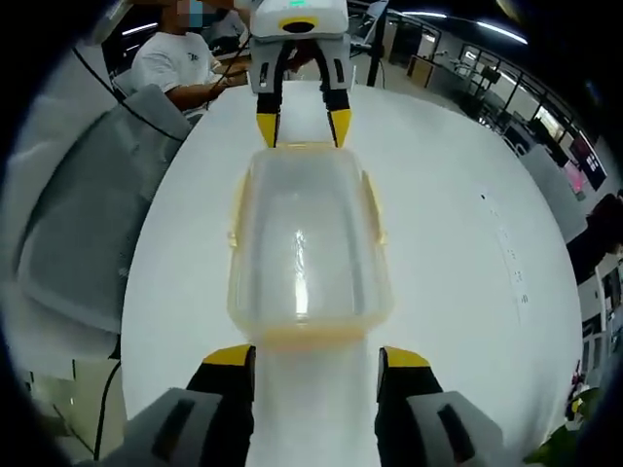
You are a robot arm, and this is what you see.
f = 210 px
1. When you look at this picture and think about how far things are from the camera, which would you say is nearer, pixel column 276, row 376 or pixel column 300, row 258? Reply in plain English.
Between pixel column 276, row 376 and pixel column 300, row 258, the one more in the foreground is pixel column 276, row 376.
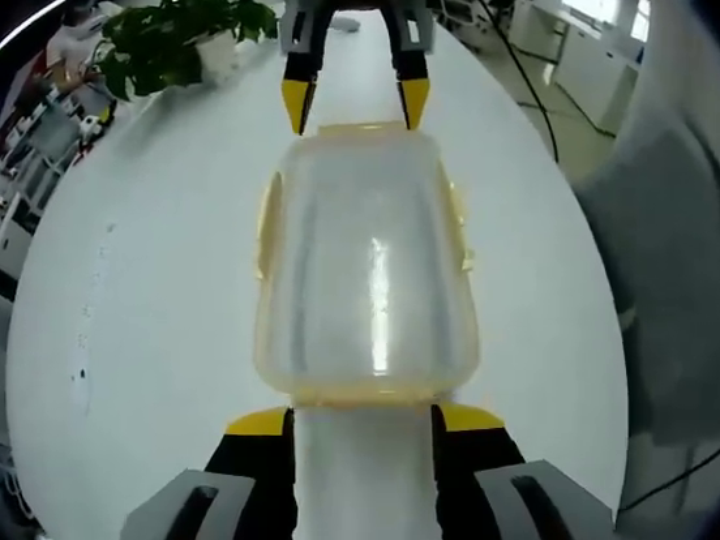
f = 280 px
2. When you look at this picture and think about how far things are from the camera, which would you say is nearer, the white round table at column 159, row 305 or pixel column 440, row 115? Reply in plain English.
Between the white round table at column 159, row 305 and pixel column 440, row 115, the one more in the foreground is the white round table at column 159, row 305.
